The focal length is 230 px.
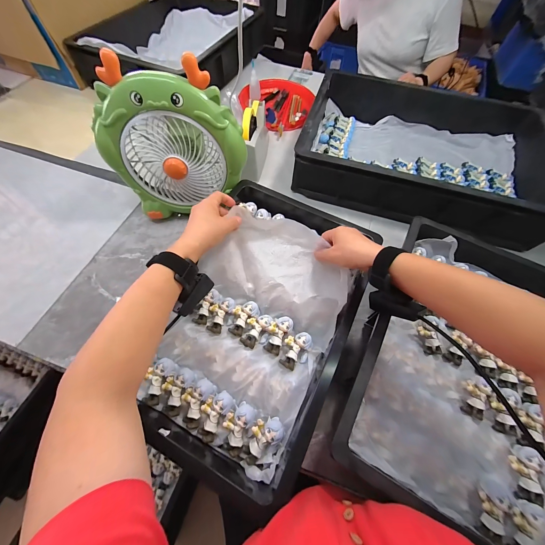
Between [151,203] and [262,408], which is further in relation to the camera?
[151,203]

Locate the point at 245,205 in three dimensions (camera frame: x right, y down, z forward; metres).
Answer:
(-0.056, -0.142, 0.495)

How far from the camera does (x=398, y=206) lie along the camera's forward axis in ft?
1.744

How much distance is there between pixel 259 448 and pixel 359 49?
4.462ft

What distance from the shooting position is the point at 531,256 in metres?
0.511

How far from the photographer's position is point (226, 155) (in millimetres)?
430

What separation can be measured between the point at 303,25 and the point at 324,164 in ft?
6.022

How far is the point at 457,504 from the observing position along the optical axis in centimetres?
29.6

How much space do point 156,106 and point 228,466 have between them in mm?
536

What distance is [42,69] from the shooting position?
29.70 inches

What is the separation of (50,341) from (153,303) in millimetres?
303

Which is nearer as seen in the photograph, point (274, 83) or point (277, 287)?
point (277, 287)

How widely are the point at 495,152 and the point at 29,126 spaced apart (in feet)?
4.513

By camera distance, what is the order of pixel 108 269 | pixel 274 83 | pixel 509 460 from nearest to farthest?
1. pixel 509 460
2. pixel 108 269
3. pixel 274 83

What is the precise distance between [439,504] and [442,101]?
842mm

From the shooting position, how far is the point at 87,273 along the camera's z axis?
484 mm

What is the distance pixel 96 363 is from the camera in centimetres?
22.0

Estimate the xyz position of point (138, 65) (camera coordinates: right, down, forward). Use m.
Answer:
(-0.372, -0.574, 0.649)

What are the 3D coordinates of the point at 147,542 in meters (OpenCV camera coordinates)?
(-0.088, 0.190, 0.165)

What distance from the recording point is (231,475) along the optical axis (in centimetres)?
31.5

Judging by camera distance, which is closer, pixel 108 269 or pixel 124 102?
pixel 124 102

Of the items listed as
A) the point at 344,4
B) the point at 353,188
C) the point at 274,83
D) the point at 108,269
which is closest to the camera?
the point at 108,269

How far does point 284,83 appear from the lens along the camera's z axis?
80.7 centimetres
